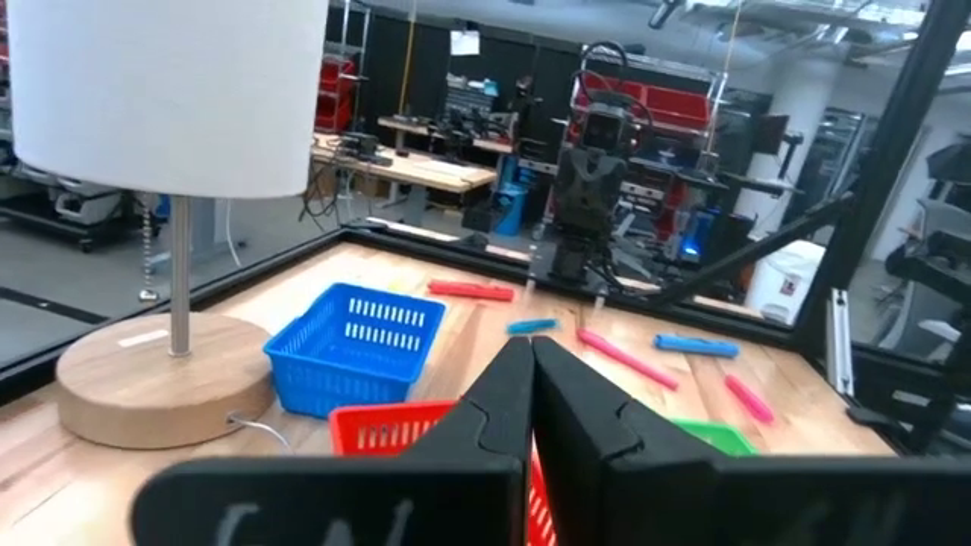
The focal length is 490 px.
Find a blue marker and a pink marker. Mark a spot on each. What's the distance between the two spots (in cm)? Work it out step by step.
Blue marker: at (692, 346), depth: about 64.3 cm
Pink marker: at (756, 407), depth: about 52.6 cm
Difference in the image plane: about 5.4 cm
Depth difference = 64.3 - 52.6 = 11.7 cm
Distance = sqrt(difference in the image plane^2 + depth difference^2) = sqrt(5.4^2 + 11.7^2) = 12.9 cm
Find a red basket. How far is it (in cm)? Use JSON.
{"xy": [375, 429], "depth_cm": 31.1}
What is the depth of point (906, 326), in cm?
151.9
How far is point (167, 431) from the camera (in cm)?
31.4
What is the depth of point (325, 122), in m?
4.864
